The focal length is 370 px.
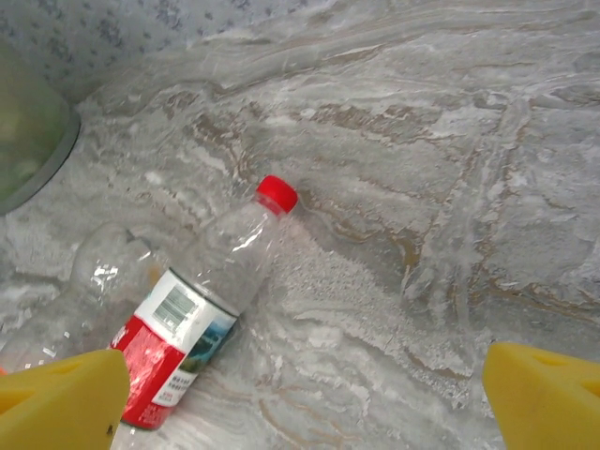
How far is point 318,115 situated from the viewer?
0.366 m

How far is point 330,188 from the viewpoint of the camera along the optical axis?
316 millimetres

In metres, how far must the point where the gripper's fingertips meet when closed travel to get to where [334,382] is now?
0.161

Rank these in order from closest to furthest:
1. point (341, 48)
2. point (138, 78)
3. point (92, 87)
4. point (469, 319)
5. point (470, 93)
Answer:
point (469, 319), point (470, 93), point (341, 48), point (138, 78), point (92, 87)

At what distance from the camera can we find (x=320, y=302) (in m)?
0.269

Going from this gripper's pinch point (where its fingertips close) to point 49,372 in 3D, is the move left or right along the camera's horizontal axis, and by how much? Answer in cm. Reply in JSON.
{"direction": "left", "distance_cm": 5.4}

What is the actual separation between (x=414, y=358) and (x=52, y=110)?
0.544 m

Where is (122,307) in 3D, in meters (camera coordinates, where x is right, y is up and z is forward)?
(-0.145, -0.066, 0.295)

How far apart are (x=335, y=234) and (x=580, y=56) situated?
0.802 feet

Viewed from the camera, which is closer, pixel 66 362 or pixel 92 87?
pixel 66 362

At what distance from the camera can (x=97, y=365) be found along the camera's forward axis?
82mm

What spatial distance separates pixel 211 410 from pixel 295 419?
0.064 meters

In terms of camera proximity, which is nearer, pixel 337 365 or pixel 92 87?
pixel 337 365

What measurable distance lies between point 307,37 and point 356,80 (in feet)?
0.371

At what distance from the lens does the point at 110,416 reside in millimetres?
87

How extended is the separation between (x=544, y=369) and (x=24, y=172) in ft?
1.874

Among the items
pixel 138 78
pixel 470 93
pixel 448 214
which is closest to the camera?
pixel 448 214

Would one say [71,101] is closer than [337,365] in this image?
No

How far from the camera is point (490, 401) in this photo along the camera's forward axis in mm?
92

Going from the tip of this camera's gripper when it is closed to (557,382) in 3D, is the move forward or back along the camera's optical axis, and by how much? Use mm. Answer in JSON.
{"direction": "back", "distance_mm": 25}

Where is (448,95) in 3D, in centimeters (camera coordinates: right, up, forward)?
(13.0, 11.5, 32.0)

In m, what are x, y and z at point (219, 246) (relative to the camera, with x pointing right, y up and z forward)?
(-0.058, -0.015, 0.263)

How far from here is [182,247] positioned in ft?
1.128

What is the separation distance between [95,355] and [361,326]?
191 mm

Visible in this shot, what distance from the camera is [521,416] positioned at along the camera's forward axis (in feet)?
0.259

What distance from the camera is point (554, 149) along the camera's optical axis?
10.31 inches

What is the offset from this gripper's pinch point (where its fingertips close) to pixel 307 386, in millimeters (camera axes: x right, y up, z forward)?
(3, -72, 149)
